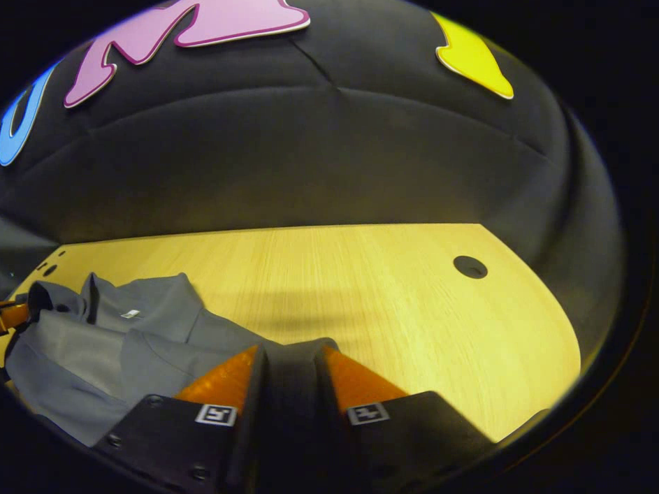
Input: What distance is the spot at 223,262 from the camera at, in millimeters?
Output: It's roughly 261 millimeters from the lens.
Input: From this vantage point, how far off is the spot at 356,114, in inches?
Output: It's 8.6 inches away.
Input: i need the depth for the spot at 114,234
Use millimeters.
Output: Depth: 291 millimeters.
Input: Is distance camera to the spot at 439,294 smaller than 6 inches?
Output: No
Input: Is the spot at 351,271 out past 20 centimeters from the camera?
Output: Yes
